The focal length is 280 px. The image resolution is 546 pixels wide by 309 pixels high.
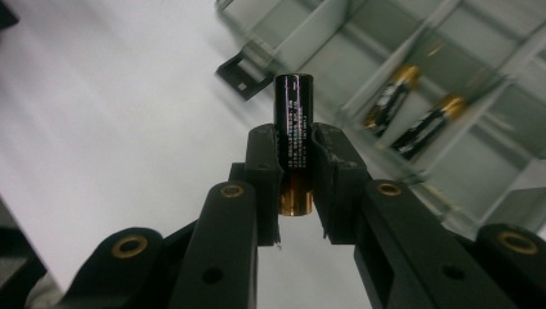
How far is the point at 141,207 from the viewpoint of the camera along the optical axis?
0.186 m

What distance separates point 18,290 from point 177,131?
1.241ft

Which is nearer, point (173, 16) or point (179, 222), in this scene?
point (179, 222)

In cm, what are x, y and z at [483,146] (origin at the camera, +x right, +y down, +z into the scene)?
(12.5, -0.5, 16.4)

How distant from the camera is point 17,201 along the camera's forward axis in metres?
0.201

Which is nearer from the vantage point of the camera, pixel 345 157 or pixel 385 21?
pixel 345 157

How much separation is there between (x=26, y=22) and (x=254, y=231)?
298 mm

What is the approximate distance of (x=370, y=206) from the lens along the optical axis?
0.069 m

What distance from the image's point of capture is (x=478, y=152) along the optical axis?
164 millimetres

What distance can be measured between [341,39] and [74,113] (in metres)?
0.203

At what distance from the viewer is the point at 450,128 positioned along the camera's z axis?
0.502 feet

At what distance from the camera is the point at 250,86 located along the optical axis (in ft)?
0.529

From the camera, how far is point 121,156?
0.640 ft

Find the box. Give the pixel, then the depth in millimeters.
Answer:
(450, 71), 154 millimeters

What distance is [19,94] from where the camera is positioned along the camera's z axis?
221 mm

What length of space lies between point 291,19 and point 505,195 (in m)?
0.172

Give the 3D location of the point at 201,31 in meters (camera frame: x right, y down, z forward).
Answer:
(-0.053, -0.091, 0.207)

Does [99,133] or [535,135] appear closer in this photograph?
[535,135]
